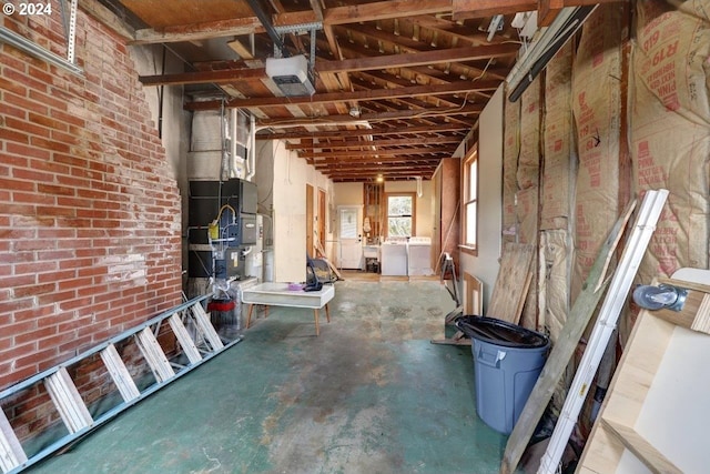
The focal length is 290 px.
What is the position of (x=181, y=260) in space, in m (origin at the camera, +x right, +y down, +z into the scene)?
(-1.83, 0.25, 3.06)

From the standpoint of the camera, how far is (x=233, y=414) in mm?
2010

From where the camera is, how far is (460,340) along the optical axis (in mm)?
3230

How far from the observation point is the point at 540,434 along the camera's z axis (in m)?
1.84

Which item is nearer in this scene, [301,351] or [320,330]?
[301,351]

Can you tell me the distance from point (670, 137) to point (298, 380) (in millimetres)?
2723

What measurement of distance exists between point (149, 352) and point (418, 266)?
595 cm

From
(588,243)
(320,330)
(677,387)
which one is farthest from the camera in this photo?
(320,330)

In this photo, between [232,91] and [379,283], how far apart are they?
185 inches

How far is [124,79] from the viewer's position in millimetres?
2352

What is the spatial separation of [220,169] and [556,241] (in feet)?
11.1

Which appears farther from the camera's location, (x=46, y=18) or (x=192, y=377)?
(x=192, y=377)

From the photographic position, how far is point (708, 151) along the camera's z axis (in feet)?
3.42

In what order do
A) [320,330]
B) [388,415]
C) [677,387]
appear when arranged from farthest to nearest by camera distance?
[320,330] → [388,415] → [677,387]

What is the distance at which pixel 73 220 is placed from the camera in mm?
1938

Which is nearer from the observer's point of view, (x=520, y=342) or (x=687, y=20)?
(x=687, y=20)

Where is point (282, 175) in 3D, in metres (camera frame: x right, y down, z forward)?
(-1.30, -1.09, 5.18)

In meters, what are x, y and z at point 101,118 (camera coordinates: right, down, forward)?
(-1.88, -0.88, 2.14)

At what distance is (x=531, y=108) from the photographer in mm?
2309

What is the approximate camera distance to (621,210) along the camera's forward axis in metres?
1.44

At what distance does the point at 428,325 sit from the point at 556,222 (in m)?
2.29

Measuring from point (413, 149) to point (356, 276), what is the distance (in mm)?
3710

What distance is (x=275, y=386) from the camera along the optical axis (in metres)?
2.37
